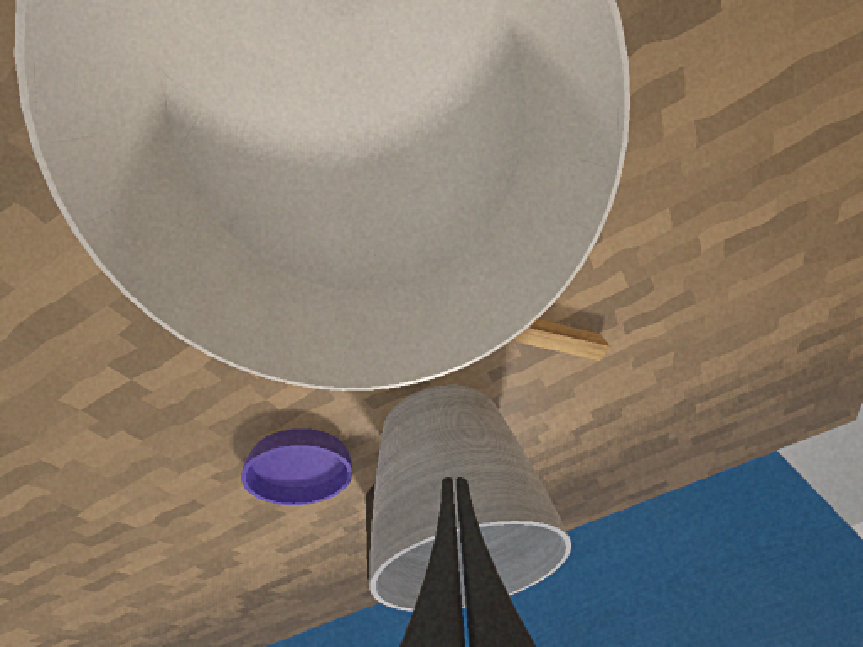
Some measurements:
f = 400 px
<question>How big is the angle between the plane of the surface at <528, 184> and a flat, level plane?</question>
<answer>about 77°</answer>
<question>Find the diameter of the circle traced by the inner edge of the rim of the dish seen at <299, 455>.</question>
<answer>about 6.4 centimetres</answer>
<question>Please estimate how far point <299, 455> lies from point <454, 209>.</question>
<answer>about 19.2 centimetres</answer>
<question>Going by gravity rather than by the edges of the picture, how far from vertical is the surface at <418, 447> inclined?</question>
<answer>about 8°</answer>
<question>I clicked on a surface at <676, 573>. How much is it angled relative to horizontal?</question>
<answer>about 90°</answer>
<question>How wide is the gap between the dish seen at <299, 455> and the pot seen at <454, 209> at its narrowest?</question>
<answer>about 10.2 centimetres</answer>
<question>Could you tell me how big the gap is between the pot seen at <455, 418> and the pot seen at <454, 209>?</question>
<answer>about 6.2 centimetres</answer>
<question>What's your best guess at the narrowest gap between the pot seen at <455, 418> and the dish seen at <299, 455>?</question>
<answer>about 2.1 centimetres</answer>
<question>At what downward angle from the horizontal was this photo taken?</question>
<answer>about 51°</answer>
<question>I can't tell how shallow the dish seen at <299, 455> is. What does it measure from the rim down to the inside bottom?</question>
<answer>about 1.1 centimetres</answer>
